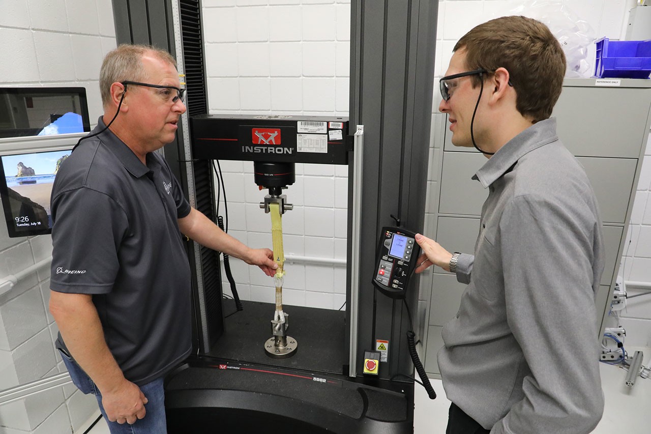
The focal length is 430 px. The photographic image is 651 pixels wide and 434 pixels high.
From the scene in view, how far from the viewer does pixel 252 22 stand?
2.33 m

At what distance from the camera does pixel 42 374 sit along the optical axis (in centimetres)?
181

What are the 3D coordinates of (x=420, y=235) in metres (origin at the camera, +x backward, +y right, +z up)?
(-1.44, 0.32, -0.06)

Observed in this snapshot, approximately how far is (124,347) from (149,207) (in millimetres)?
409

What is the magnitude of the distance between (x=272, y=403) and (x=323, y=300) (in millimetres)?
1211

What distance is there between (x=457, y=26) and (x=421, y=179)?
4.08ft

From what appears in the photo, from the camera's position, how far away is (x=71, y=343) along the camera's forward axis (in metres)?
1.10

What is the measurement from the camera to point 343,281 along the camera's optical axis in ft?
8.77

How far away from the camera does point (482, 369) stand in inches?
39.0

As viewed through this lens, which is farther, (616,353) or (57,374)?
(616,353)

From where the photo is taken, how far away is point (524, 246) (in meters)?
0.77

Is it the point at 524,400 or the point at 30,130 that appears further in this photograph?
the point at 30,130

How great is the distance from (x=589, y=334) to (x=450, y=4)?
2030mm

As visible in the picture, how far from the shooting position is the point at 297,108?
2.42 metres

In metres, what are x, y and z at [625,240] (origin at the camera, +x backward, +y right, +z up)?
(-2.26, 1.57, -0.12)

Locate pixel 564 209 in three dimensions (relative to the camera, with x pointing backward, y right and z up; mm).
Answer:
(-752, 418, 13)

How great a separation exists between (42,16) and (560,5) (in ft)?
7.69

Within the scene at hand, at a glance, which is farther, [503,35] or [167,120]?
[167,120]

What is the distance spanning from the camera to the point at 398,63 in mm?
1418

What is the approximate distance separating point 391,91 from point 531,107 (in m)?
0.60

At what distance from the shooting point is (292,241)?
2.66m

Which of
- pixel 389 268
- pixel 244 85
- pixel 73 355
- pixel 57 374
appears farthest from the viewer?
pixel 244 85

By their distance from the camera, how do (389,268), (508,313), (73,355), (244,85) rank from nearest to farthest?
1. (508,313)
2. (73,355)
3. (389,268)
4. (244,85)
